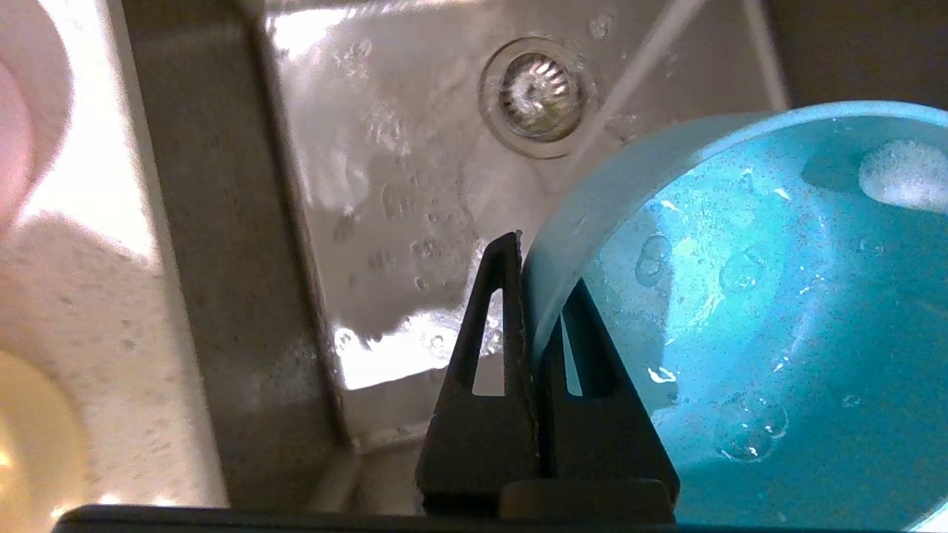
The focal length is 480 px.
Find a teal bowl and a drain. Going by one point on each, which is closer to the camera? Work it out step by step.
Teal bowl: at (749, 235), depth ≈ 15.4 cm
Drain: at (538, 89), depth ≈ 45.0 cm
Depths: 15.4 < 45.0
Closer to the camera: teal bowl
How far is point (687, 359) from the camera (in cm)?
16.7
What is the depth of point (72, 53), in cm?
18.5
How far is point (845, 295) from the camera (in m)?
0.156
